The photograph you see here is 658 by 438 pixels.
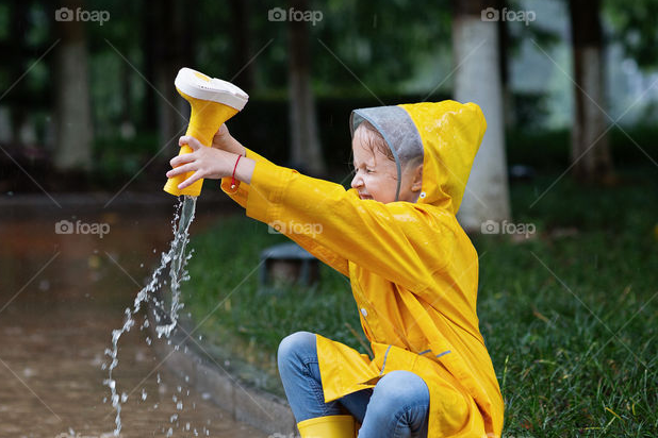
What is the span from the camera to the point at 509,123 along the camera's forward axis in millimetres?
55163

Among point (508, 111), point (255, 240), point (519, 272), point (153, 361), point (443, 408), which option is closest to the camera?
point (443, 408)

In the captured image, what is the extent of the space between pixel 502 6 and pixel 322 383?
35.2 m

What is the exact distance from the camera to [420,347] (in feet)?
23.8

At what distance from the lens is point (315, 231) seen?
6.73m

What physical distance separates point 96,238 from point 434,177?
73.0ft

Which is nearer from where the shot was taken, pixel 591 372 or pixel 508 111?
pixel 591 372

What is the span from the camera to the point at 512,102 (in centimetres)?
5865

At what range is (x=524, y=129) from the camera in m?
64.4

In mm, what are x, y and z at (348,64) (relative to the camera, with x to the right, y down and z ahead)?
(532, -4189, 67399)

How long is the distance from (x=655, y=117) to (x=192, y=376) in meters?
68.8

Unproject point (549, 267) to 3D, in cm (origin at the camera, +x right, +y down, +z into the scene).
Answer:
(144, 32, 1631)

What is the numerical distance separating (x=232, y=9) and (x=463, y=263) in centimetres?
4279

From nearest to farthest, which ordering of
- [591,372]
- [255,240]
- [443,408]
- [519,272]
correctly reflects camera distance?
[443,408], [591,372], [519,272], [255,240]

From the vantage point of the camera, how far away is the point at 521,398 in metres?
8.78

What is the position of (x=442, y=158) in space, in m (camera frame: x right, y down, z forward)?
(0.33, -0.17, 7.22)

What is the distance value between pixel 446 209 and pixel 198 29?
56.3 meters

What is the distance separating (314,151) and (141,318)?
932 inches

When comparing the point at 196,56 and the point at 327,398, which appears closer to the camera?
the point at 327,398

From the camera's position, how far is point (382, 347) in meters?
7.42

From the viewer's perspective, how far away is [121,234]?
28096 mm

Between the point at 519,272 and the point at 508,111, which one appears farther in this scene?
the point at 508,111

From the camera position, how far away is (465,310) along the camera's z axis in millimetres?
7261
